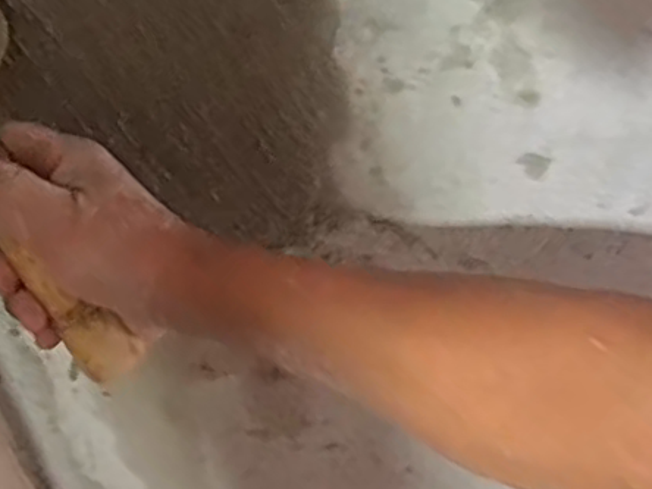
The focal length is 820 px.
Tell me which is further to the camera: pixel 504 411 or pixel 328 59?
pixel 328 59

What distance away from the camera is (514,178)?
1.668 ft

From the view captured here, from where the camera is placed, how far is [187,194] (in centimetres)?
51.8

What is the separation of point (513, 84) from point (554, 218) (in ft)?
0.368

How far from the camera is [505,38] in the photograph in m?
0.433

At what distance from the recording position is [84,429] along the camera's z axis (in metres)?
0.730

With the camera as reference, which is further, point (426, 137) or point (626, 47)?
point (426, 137)

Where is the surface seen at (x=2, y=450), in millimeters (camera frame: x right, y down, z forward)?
(-292, 184, 745)

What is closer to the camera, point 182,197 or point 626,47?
point 626,47

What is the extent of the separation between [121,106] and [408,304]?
0.215 m

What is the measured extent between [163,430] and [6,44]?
0.413 metres

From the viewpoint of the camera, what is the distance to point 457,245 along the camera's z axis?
0.555 meters

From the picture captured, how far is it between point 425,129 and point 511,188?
0.073 metres

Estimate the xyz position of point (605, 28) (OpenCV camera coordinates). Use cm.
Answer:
(14.7, -11.4, 43.0)

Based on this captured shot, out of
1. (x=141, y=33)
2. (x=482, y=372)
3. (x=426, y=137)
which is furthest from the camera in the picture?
(x=426, y=137)

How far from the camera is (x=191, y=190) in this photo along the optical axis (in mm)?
516

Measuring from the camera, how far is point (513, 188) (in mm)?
514

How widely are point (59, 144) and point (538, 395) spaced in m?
0.248

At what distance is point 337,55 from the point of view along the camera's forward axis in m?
0.441

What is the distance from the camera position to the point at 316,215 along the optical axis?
534 mm

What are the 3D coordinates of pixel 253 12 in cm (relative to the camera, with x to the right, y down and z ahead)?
(-3.8, -12.2, 41.9)

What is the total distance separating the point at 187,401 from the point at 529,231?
1.070 feet

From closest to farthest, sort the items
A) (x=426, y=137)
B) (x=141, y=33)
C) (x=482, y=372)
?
(x=482, y=372), (x=141, y=33), (x=426, y=137)
